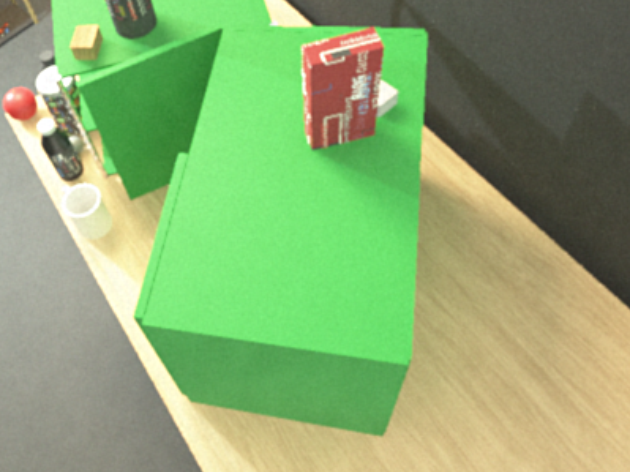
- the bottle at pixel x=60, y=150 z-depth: 1160 mm
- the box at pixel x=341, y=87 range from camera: 770 mm
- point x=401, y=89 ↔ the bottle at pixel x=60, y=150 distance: 656 mm
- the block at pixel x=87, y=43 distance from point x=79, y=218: 315 mm
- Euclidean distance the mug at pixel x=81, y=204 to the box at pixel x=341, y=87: 641 mm
